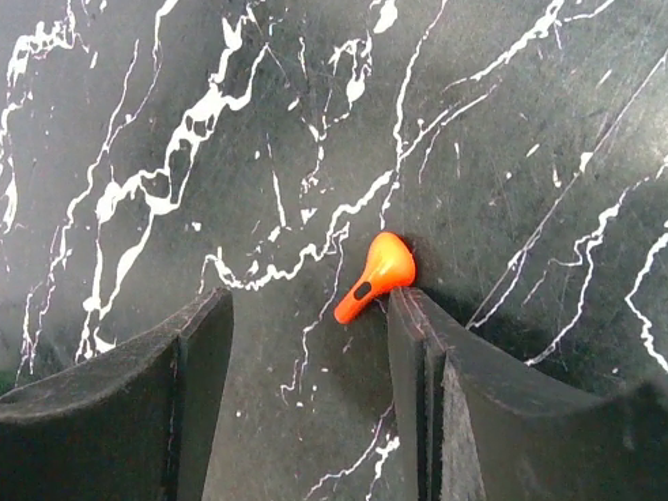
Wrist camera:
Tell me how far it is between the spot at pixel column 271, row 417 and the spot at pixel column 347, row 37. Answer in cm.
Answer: Somewhere around 12.8 cm.
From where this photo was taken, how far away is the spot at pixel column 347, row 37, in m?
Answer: Roughly 0.161 m from the viewpoint.
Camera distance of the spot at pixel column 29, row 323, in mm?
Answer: Maybe 279 mm.
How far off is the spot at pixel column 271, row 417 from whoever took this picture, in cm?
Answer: Maybe 18.7 cm.
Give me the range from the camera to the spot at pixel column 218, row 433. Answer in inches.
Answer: I'd say 8.0 in.
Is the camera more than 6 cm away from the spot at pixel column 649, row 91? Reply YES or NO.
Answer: YES
